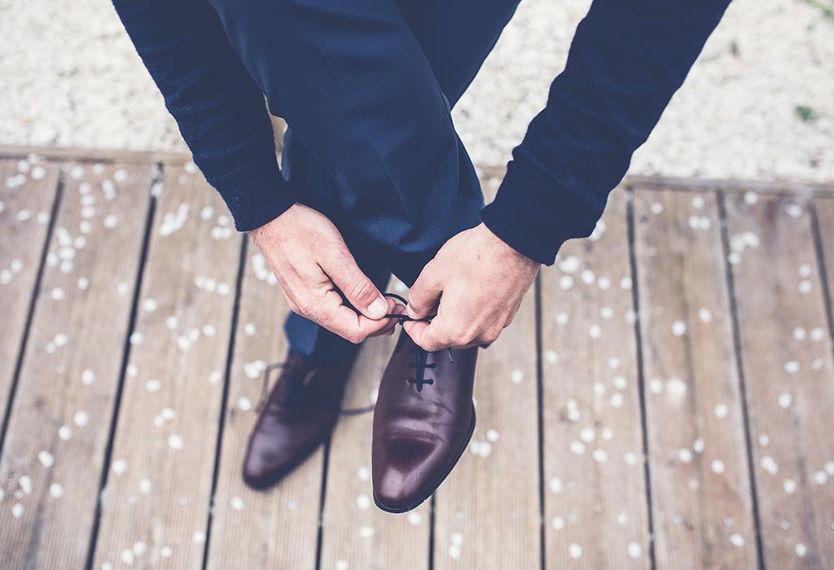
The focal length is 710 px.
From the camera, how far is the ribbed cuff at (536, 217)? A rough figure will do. approximately 24 in
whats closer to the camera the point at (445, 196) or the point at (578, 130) the point at (578, 130)
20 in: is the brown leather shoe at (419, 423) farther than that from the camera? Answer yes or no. yes
